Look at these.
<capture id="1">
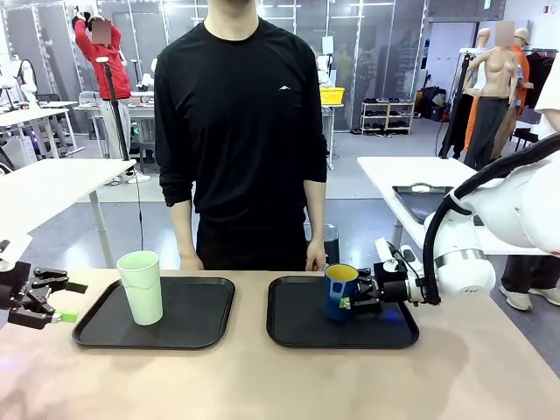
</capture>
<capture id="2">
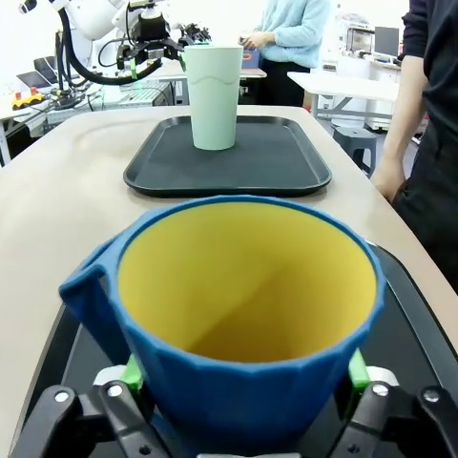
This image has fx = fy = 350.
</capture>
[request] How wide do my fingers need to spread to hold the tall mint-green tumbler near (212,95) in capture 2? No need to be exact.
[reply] 3 inches
